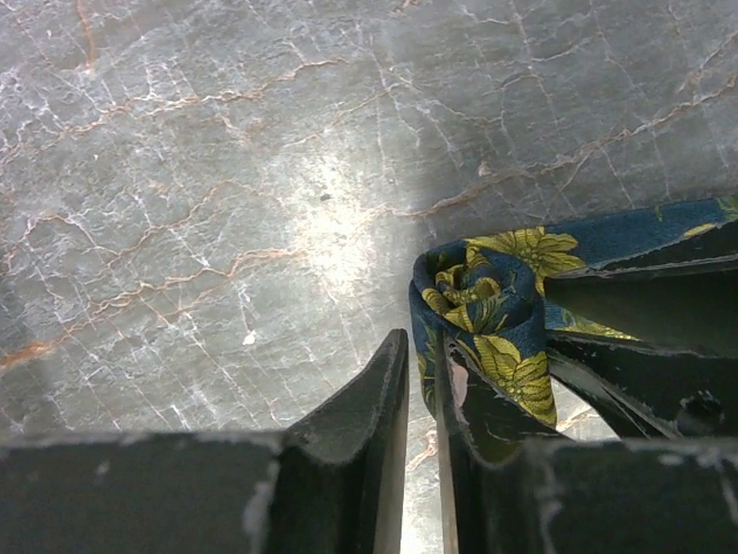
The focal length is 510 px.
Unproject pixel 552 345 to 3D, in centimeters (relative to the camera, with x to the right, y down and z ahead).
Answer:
(4.8, 1.8, 12.8)

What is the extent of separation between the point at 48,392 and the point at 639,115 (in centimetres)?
24.4

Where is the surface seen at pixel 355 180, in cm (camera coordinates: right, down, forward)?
(-0.4, -3.3, 17.3)

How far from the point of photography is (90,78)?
0.577 ft

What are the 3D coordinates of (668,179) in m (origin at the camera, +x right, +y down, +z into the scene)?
(0.100, -0.033, 0.157)

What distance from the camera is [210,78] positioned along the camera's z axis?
0.559 ft

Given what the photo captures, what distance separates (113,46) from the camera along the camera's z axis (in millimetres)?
172

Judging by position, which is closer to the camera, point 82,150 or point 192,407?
point 82,150

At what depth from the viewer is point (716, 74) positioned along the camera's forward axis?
14.6 centimetres

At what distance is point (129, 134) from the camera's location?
18.0 centimetres

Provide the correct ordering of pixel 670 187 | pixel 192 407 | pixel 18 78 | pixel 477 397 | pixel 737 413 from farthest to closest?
pixel 192 407 > pixel 18 78 > pixel 670 187 > pixel 477 397 > pixel 737 413

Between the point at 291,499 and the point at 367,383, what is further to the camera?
the point at 367,383

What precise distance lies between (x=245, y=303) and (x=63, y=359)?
0.259 ft

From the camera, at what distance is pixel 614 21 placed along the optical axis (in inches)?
5.78

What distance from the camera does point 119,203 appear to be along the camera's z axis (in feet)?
0.616

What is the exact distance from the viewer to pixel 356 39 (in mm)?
160

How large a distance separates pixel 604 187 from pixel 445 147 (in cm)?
5.5

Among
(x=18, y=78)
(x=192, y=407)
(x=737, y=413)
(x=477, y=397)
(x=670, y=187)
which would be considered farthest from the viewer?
(x=192, y=407)

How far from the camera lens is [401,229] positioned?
17.6 cm

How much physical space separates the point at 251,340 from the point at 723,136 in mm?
179

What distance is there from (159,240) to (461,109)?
116 millimetres

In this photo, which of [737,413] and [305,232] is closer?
[737,413]

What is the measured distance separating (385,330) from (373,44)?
97 mm
